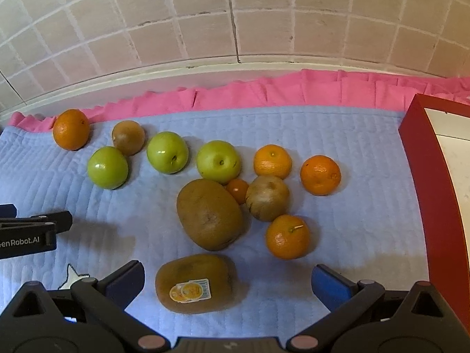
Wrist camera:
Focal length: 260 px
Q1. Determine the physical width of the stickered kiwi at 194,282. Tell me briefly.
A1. The stickered kiwi at 194,282 is approximately 6.4 cm in width.

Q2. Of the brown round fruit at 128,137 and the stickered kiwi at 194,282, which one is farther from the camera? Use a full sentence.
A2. Of the stickered kiwi at 194,282 and the brown round fruit at 128,137, the one with the larger depth is the brown round fruit.

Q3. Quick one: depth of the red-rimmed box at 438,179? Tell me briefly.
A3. The red-rimmed box at 438,179 sits 19.9 cm from the camera.

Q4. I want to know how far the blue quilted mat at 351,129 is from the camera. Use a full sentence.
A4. Looking through the camera, the blue quilted mat at 351,129 is about 29.0 cm away.

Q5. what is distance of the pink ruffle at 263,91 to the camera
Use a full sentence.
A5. The estimated depth of the pink ruffle at 263,91 from the camera is 32.1 cm.

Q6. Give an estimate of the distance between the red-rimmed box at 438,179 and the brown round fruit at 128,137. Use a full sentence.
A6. The segment joining the red-rimmed box at 438,179 and the brown round fruit at 128,137 has a length of 34.6 cm.

